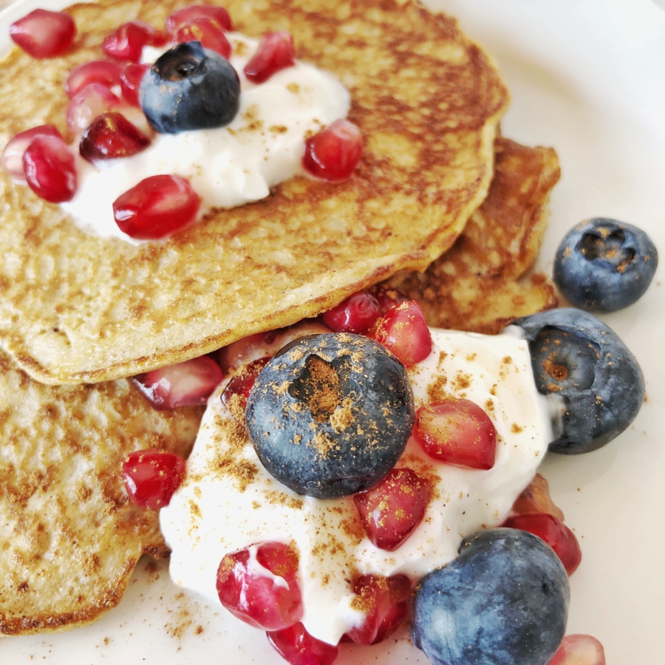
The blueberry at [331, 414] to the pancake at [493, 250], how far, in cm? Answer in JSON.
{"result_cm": 3.6}
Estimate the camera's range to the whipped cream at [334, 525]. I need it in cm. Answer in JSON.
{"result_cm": 8.9}
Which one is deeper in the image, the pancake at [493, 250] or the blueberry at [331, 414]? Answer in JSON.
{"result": "pancake"}
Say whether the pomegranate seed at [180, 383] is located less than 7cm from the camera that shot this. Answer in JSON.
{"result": false}
